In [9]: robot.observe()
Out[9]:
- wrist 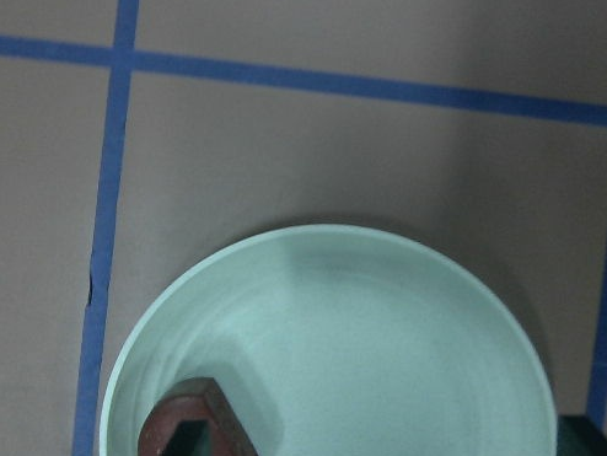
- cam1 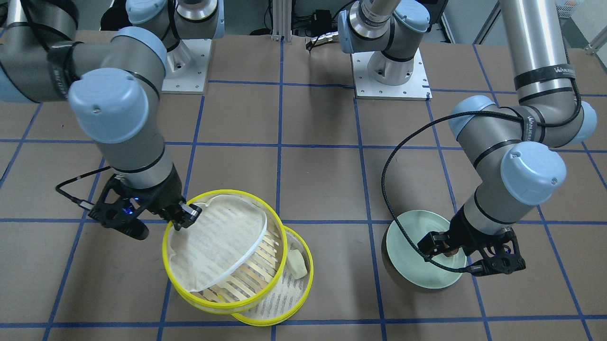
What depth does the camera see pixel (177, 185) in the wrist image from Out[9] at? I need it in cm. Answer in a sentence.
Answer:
It's 27.2 centimetres away.
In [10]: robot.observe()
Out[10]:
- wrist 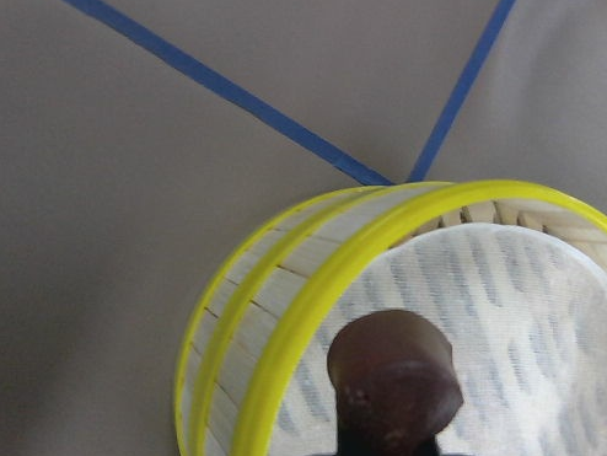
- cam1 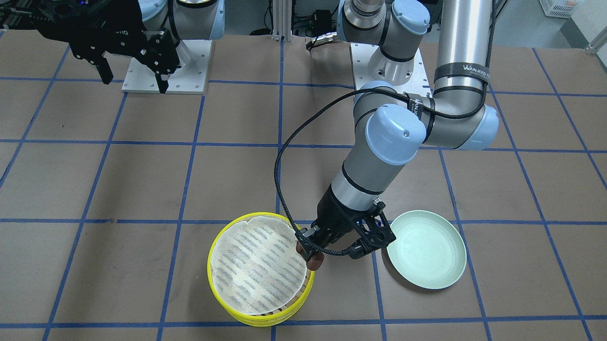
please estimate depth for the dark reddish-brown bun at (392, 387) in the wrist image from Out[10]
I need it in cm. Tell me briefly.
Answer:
Maybe 13.1 centimetres.
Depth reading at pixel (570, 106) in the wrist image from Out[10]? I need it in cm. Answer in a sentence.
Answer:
It's roughly 38.3 centimetres from the lens.
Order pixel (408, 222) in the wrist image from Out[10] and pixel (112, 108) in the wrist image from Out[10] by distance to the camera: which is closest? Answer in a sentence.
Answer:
Pixel (408, 222) in the wrist image from Out[10] is closer to the camera.
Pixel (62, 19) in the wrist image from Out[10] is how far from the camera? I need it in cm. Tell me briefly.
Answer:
Roughly 27.2 centimetres from the viewpoint.
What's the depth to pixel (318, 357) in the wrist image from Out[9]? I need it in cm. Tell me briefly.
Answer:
Around 26.8 centimetres.
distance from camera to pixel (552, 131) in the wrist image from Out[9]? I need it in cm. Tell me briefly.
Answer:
Maybe 26.0 centimetres.
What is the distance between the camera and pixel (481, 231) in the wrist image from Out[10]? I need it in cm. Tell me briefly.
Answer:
Estimated at 25.3 centimetres.
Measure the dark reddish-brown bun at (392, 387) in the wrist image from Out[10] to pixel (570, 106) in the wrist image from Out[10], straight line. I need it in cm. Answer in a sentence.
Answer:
The distance is about 32.5 centimetres.
